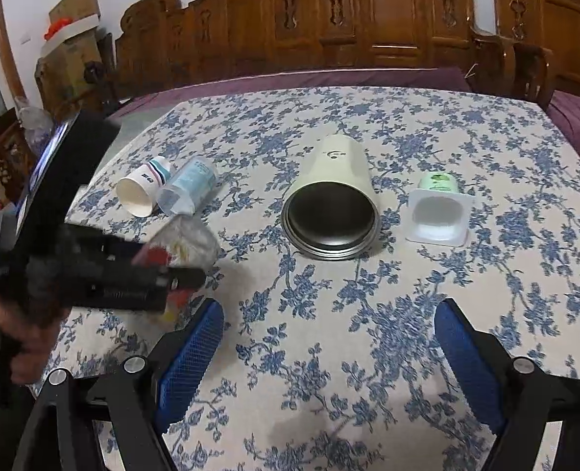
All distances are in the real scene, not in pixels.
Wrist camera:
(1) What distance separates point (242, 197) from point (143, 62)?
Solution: approximately 1776 mm
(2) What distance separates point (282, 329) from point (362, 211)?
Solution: approximately 137 mm
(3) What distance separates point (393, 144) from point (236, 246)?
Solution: approximately 283 mm
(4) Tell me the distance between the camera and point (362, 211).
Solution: approximately 293 mm
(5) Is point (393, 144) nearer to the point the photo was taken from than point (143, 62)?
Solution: yep
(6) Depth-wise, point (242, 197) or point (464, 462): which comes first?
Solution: point (464, 462)
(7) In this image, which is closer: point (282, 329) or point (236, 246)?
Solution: point (282, 329)
